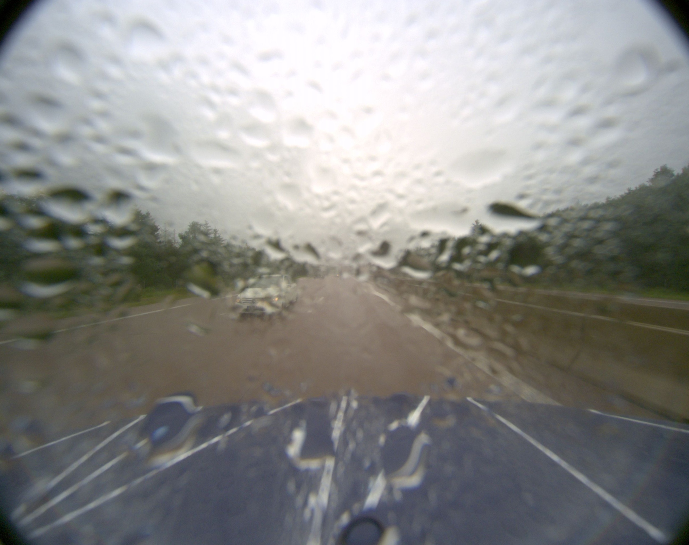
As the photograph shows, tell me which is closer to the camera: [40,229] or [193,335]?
[193,335]

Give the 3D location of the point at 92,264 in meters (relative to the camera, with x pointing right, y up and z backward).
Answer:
(-27.65, 1.11, -26.36)

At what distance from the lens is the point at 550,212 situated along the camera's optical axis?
6352 centimetres

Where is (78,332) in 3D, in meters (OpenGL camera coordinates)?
(-8.72, -1.86, -7.90)

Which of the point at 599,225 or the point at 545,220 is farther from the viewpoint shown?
the point at 545,220

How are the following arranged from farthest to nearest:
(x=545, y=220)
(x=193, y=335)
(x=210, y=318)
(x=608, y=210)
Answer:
(x=545, y=220) → (x=608, y=210) → (x=210, y=318) → (x=193, y=335)

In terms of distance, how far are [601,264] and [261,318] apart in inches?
2391

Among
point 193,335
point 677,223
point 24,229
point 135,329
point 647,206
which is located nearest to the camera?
point 193,335

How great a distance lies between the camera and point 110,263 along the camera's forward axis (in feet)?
91.1

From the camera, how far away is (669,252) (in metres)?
31.0

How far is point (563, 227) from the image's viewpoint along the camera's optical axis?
56235 millimetres

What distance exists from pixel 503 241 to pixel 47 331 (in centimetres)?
8096

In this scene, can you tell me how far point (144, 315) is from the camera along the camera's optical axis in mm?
10845

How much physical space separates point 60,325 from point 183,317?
166 inches

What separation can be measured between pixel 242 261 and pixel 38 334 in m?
57.0

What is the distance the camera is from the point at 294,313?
10143 millimetres

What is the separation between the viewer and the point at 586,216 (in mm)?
44476

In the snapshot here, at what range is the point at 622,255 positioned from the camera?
3736cm

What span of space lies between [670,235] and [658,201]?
5702 mm

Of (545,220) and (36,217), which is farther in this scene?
(545,220)

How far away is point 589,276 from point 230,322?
56.9m

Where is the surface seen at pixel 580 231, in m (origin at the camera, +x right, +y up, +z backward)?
(43.35, 8.00, -44.60)

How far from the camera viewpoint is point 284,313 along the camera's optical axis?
909cm
